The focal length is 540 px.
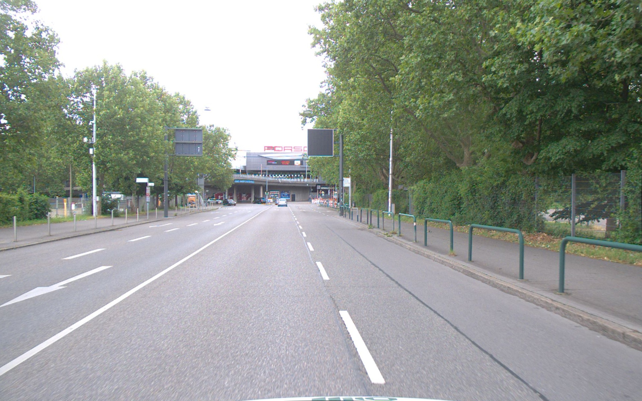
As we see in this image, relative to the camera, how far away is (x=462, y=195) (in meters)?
26.3

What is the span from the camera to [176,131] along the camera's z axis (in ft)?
160

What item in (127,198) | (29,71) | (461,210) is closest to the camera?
(29,71)

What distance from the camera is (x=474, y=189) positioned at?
25.7 m

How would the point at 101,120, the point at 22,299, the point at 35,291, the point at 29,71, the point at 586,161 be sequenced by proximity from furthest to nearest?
the point at 101,120
the point at 29,71
the point at 586,161
the point at 35,291
the point at 22,299

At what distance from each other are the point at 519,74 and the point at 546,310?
1143 cm

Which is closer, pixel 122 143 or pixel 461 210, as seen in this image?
pixel 461 210

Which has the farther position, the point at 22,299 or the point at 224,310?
the point at 22,299

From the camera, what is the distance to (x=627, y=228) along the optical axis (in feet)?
47.5

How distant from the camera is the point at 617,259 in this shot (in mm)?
12717

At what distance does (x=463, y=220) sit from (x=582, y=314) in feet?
62.9

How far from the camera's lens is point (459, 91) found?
2057cm

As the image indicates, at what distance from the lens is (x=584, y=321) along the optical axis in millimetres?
7049

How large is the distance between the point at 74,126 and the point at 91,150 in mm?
2940

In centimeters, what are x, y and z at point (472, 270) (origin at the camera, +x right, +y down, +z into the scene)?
(317, 150, 1167)

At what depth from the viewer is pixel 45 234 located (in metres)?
23.9

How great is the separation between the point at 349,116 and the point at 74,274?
37.6 m

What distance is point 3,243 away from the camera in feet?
64.5

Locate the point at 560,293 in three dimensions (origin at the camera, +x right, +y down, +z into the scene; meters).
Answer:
(3.72, 1.46, 8.57)

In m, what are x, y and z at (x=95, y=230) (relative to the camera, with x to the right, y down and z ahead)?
(-11.93, 1.65, 27.92)

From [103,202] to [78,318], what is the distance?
4093 cm

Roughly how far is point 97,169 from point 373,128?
2208cm
